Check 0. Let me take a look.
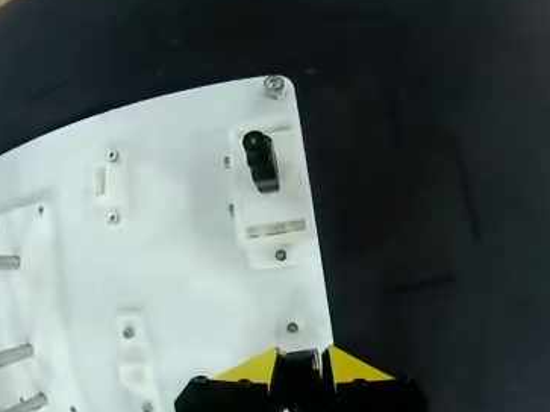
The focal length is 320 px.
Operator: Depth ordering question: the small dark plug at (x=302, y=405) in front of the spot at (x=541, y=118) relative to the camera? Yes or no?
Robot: yes
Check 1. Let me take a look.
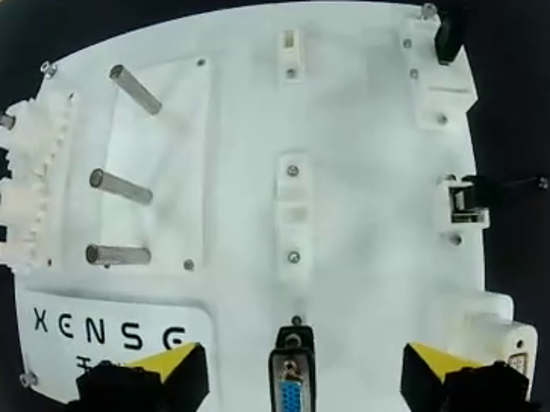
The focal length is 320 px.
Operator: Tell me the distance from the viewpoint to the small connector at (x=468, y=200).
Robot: 0.11 meters
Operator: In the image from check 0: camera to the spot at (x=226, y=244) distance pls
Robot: 0.14 meters
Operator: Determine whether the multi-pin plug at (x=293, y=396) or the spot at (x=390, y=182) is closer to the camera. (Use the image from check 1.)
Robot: the multi-pin plug at (x=293, y=396)
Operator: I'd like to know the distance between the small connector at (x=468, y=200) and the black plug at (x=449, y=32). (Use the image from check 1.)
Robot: 0.08 meters
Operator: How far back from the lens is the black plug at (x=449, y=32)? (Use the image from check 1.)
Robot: 0.11 meters
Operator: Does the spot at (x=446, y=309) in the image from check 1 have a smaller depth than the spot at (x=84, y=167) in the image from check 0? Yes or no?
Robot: yes
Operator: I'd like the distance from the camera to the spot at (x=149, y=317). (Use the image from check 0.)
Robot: 0.14 meters
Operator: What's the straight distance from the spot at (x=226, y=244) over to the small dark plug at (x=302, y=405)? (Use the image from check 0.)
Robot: 0.07 meters
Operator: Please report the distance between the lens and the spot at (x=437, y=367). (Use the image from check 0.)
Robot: 0.13 meters
